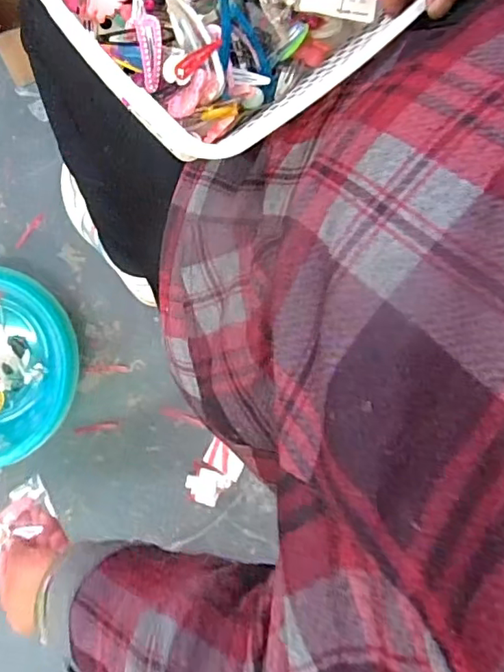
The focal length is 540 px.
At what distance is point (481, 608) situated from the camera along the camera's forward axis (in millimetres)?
160

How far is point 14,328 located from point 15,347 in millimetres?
24

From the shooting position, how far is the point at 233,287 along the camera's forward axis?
1.147 feet

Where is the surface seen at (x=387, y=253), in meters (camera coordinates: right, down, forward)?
(0.044, -0.033, 0.203)

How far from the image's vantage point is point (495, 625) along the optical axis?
15.6cm

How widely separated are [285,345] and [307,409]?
24 mm

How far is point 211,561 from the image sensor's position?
0.433 metres

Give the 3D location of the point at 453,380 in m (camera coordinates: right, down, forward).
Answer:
(0.052, 0.007, 0.180)

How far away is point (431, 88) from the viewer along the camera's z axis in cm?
20.9

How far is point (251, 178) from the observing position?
0.336 meters

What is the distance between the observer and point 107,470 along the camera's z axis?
78.3 centimetres

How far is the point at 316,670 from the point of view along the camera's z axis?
24.1 cm

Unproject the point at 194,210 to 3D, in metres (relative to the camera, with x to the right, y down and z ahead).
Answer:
(-0.039, -0.086, 0.352)

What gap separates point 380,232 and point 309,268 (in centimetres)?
3.5

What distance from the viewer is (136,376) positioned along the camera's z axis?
77.6 cm
